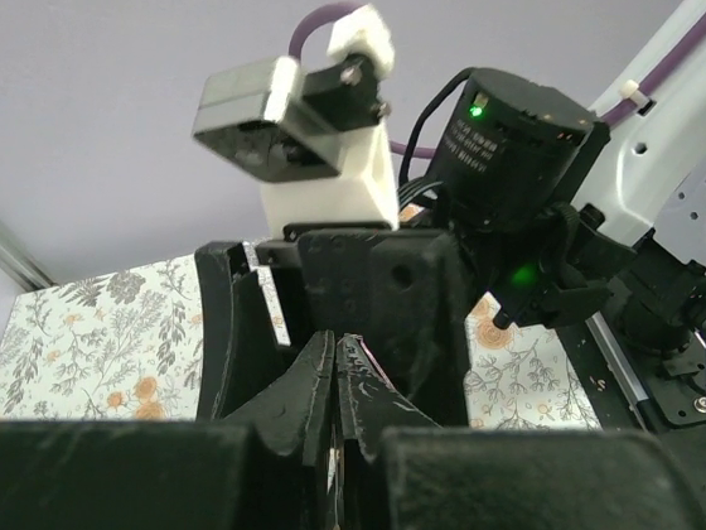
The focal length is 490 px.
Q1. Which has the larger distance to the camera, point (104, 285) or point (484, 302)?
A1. point (104, 285)

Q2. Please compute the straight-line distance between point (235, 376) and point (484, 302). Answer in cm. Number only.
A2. 44.0

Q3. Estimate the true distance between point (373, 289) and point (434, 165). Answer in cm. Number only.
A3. 9.6

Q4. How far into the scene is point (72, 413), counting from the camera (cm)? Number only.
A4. 56.9

